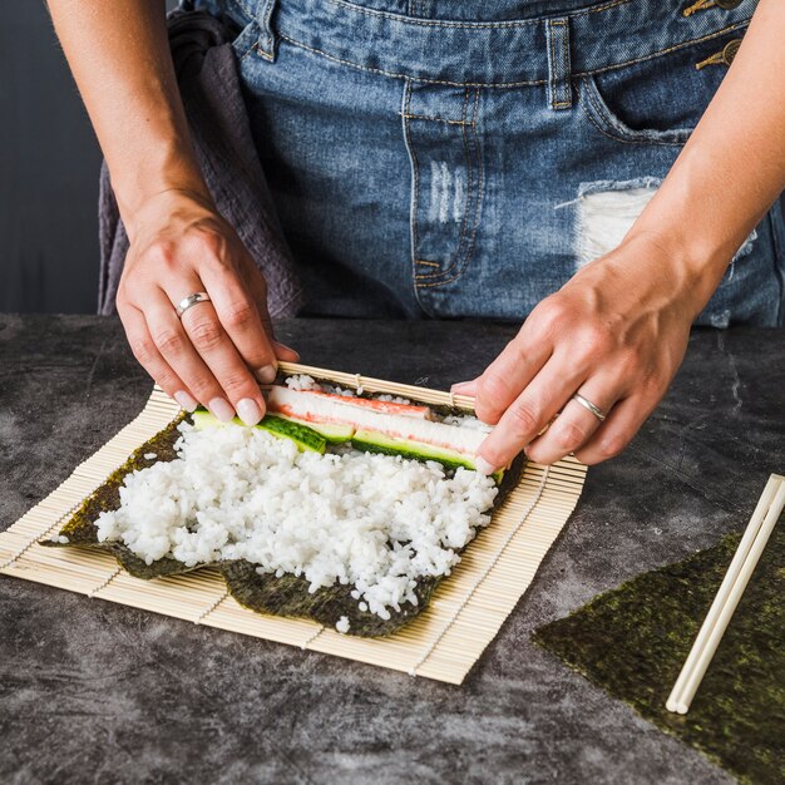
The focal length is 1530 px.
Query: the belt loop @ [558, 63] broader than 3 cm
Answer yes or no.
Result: no
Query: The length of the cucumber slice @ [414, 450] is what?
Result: approximately 8.8 cm
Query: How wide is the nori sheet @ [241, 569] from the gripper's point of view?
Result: approximately 18.7 cm
